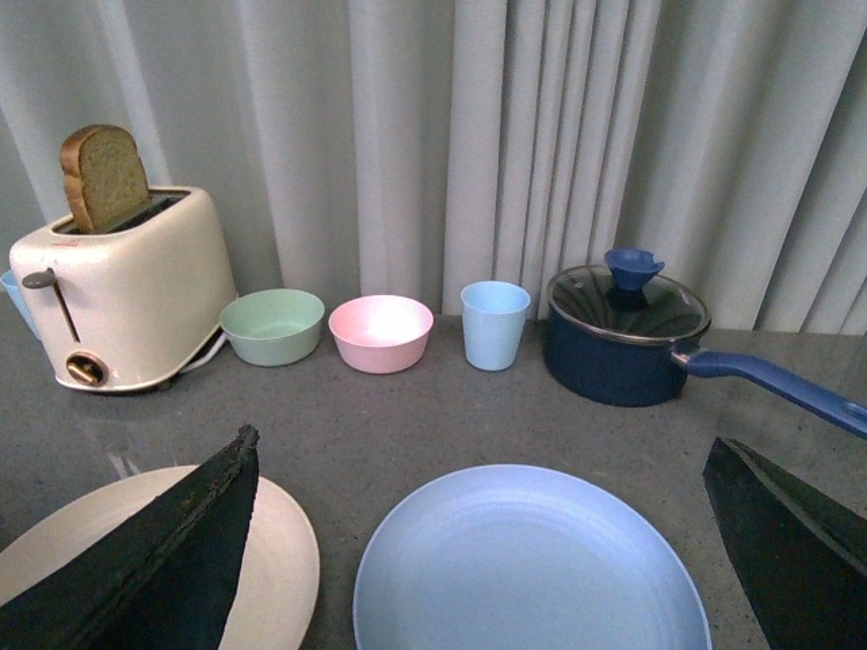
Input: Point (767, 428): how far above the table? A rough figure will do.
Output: Its height is 0 inches.
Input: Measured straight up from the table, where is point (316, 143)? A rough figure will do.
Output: It's 8 inches up.
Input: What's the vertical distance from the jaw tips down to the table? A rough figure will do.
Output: The tips are 11 inches up.
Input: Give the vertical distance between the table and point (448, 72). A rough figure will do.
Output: It's 11 inches up.
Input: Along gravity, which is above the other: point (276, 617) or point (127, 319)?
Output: Point (127, 319) is higher.
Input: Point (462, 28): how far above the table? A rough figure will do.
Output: It's 13 inches up.
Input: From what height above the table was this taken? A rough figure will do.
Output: It's 14 inches up.
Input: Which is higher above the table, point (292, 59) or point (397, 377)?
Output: It's point (292, 59).
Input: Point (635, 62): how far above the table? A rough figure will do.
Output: It's 12 inches up.
